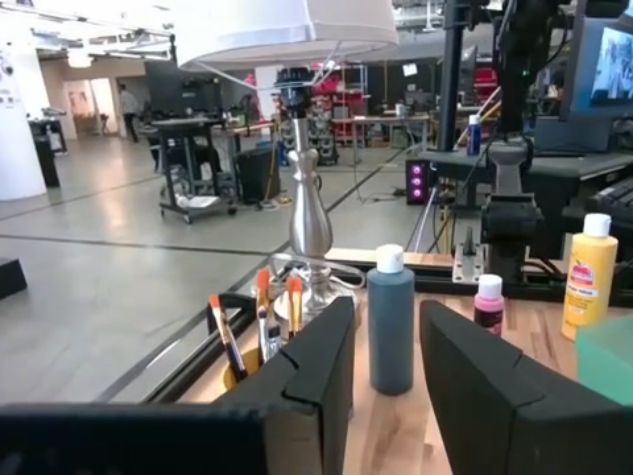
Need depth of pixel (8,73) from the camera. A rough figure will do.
4.79 metres.
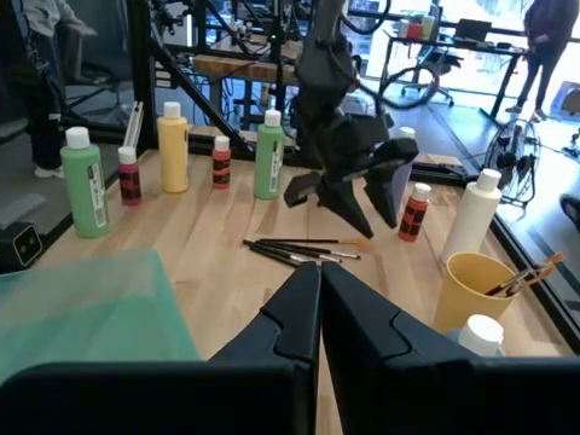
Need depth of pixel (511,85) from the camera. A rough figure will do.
4.21 metres.
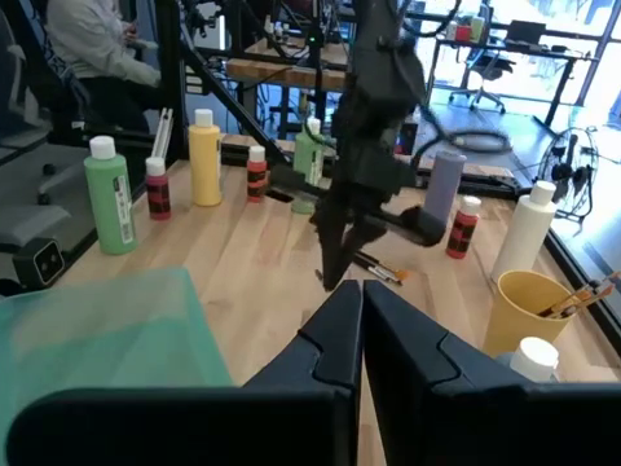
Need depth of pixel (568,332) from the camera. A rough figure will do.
0.54 metres.
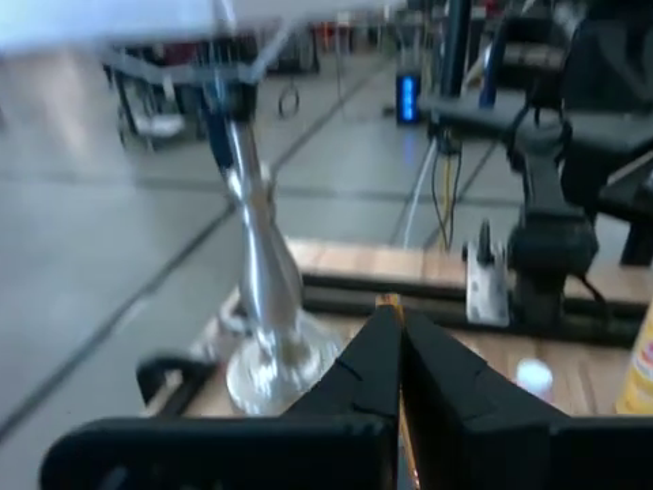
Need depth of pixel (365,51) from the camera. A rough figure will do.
5.94 metres.
